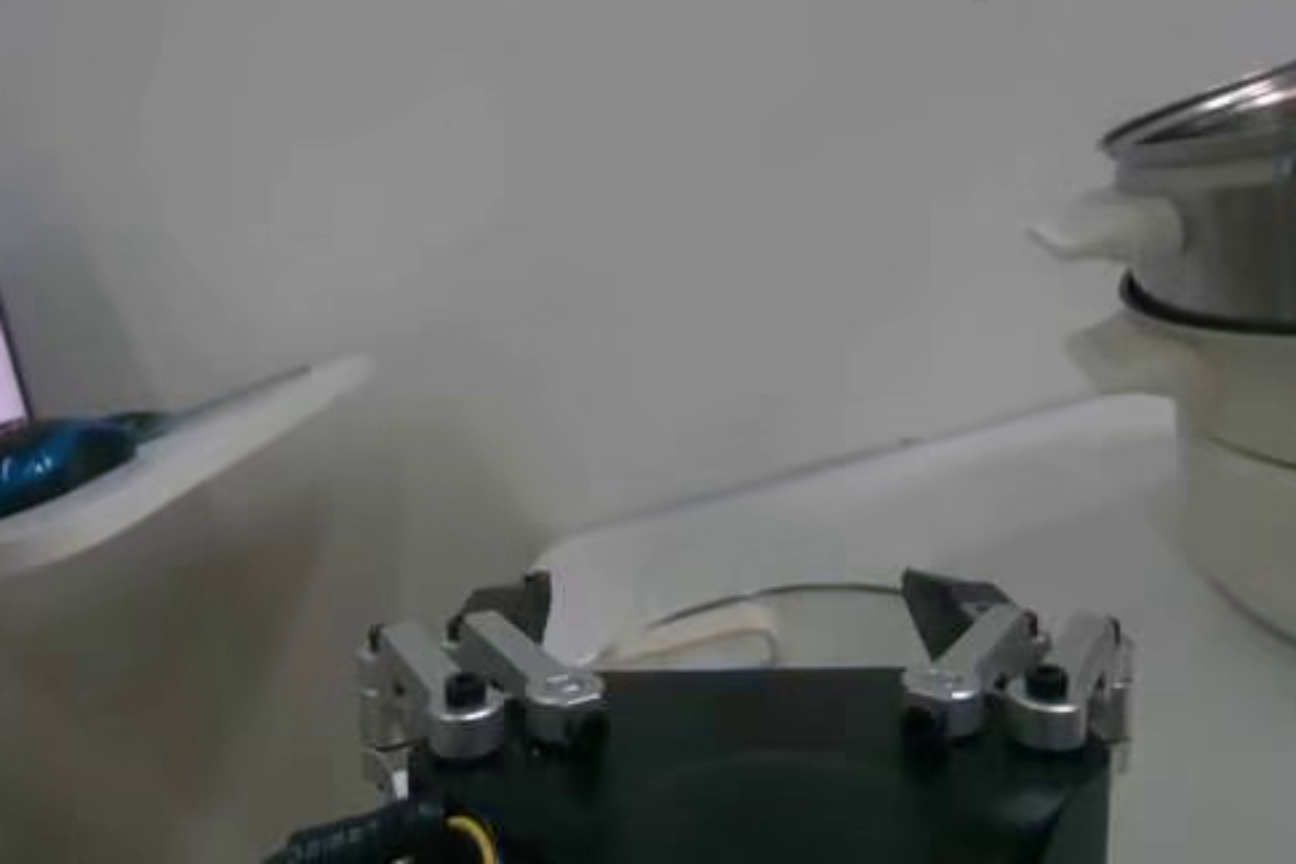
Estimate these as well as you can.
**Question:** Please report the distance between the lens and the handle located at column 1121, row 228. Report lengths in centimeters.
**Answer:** Maybe 34.5 cm.

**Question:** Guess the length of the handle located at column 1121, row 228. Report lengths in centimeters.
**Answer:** It measures roughly 5.8 cm.

